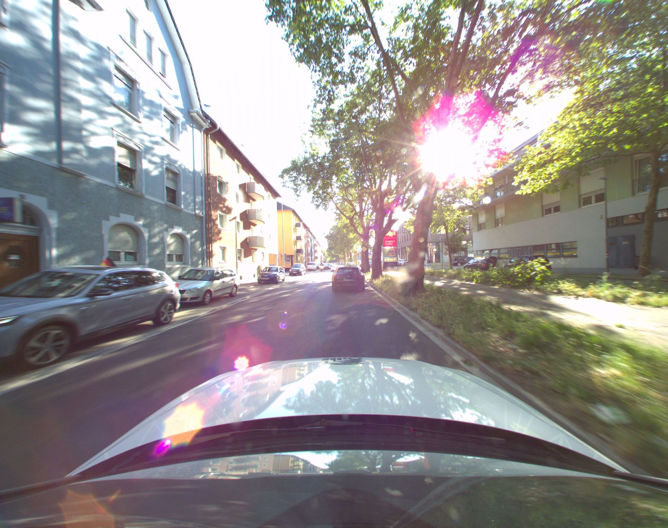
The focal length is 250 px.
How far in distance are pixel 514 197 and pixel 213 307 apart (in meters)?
32.4

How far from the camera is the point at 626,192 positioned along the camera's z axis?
17.7m

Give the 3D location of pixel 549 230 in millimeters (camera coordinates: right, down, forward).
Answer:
(20490, -3077, 24329)

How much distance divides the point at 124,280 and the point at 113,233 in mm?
6949

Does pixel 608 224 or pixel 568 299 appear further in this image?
pixel 608 224

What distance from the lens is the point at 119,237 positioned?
11.0 m

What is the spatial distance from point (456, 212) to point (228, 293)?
32.2 meters

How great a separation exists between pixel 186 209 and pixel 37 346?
13187 millimetres

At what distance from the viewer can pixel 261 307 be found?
907cm

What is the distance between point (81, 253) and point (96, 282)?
538cm

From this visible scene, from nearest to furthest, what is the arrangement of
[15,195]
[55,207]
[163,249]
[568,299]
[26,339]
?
[26,339], [568,299], [15,195], [55,207], [163,249]

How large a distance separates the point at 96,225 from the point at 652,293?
17636 millimetres

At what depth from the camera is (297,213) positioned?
5378cm

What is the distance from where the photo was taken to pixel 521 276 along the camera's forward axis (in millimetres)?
10046

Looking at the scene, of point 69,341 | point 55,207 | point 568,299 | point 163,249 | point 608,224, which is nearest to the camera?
point 69,341

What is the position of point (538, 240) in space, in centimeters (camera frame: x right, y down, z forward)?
(2053, -223, 2568)

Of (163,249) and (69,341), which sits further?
(163,249)

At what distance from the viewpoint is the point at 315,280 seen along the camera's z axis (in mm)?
21828

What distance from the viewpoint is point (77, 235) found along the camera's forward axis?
29.8ft

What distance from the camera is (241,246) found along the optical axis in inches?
939

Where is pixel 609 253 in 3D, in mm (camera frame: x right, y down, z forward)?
(20493, -685, 18911)

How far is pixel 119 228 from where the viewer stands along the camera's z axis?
36.4 feet

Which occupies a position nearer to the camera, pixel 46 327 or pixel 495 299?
pixel 46 327
